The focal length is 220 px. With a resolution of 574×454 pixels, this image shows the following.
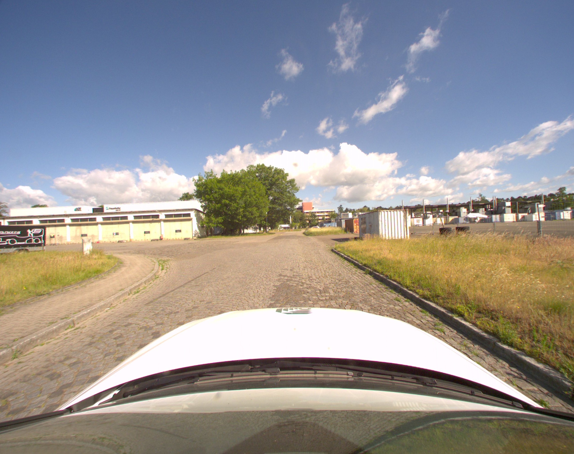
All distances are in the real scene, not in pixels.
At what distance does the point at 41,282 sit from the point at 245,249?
11.2m

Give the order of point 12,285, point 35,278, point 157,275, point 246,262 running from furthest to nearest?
point 246,262
point 157,275
point 35,278
point 12,285

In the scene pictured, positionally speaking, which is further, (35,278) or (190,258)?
(190,258)

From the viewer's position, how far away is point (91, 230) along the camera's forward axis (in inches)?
1632

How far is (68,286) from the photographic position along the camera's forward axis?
616 centimetres

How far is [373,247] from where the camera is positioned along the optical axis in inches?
430

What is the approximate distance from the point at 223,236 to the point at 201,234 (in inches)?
184

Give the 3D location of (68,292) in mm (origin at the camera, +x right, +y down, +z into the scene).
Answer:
(-5761, 1705, 5828)

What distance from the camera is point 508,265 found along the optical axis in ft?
16.5

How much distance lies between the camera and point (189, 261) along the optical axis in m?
11.7

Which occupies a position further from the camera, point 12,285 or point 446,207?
point 446,207

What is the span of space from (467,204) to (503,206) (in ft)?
30.8

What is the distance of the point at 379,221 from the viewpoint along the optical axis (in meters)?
17.6

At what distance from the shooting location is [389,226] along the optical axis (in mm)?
17573

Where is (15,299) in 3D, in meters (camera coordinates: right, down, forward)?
(-5.88, 1.55, 4.80)

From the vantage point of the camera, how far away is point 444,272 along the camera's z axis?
16.9 ft

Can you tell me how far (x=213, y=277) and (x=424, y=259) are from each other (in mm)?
6558

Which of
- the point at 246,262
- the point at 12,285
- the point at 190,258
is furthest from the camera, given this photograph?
the point at 190,258

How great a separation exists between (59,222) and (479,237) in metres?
60.6

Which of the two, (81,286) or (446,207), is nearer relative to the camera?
(81,286)

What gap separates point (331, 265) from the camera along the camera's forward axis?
339 inches

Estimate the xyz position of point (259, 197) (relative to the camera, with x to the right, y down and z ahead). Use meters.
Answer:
(-5.25, -5.46, 41.16)

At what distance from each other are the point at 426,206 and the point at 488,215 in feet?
60.2
